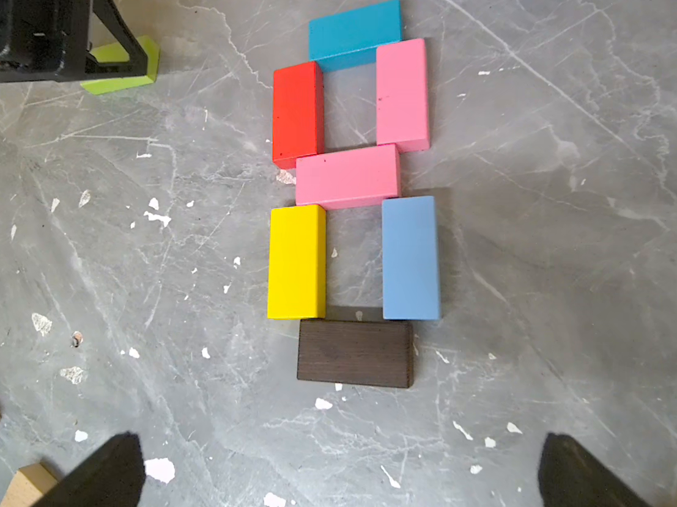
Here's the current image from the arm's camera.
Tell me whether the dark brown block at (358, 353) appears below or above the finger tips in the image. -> Above.
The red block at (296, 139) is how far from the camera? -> About 25.0 cm.
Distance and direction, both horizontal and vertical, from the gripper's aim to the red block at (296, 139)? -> 2.3 cm to the left; 1.8 cm up.
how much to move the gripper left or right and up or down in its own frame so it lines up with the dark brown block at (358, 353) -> 1.2 cm to the right; 6.2 cm down.
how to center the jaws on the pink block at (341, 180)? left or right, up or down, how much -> 0.4 cm to the right; 0.2 cm up.
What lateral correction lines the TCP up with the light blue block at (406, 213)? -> 3.8 cm to the right.
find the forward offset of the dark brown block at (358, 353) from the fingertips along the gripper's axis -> About 9.8 cm.
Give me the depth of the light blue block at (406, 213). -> About 21.9 cm.
